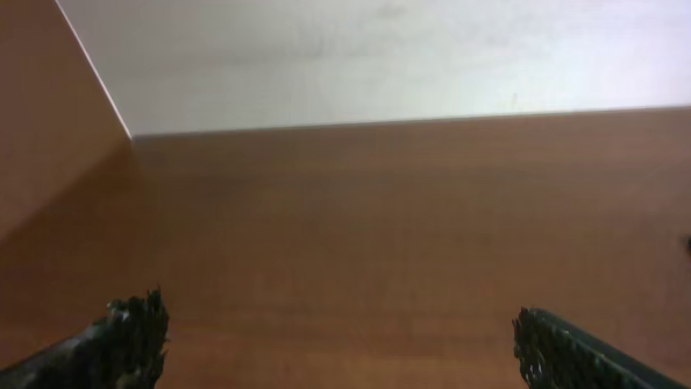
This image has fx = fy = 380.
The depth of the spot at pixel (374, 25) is 54.5 cm.
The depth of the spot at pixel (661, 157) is 45.4 cm.
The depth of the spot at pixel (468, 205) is 42.8 cm.
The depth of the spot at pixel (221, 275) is 38.8 cm.
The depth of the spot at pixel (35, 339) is 35.1 cm.
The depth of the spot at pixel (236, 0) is 55.1 cm.
